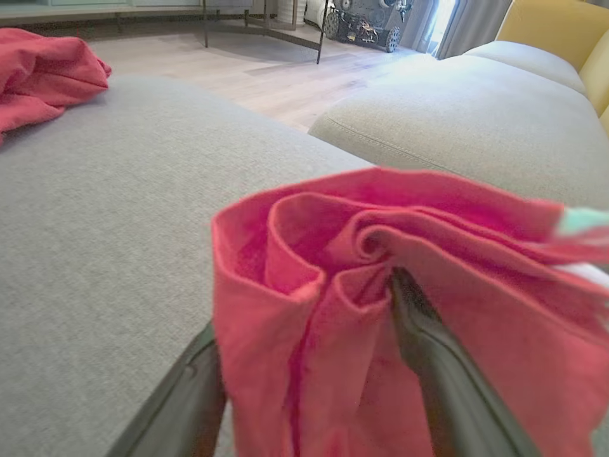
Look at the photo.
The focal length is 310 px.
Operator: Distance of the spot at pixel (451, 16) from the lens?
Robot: I'd say 2962 mm.
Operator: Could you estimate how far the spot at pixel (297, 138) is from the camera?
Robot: The camera is 370 mm from the spot at pixel (297, 138).
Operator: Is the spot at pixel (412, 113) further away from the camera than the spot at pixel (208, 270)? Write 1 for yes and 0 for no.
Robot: 1
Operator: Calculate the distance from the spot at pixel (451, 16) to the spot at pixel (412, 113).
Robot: Just about 3236 mm.
